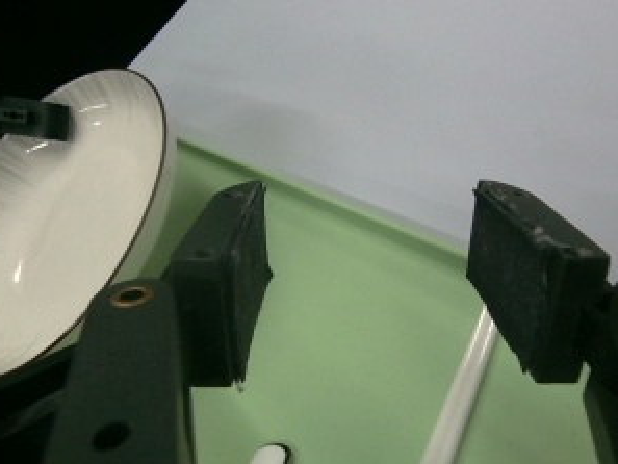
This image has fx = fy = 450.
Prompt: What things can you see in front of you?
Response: A white dish, a green surface or tray, a thin white rod, a small white-tipped object and gripper fingers.

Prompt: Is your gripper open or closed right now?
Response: Your gripper is open, with a wide gap between its fingers.

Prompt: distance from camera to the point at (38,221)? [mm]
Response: The point at (38,221) lies at roughly 308mm from the camera.

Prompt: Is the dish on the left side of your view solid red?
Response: No, the dish on the left is white with a thin dark rim.

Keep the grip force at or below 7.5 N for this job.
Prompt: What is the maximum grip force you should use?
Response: 7.5 N

